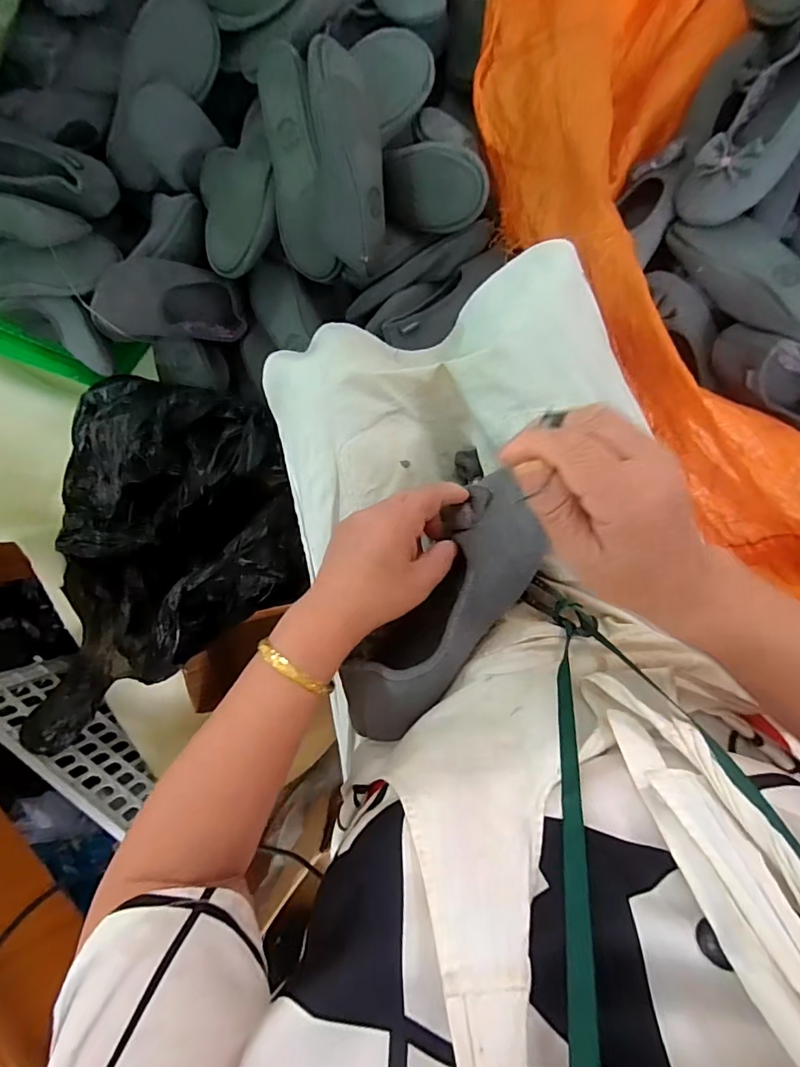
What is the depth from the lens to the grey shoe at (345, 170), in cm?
63.3
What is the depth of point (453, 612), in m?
0.36
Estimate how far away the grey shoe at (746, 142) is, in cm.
60.5
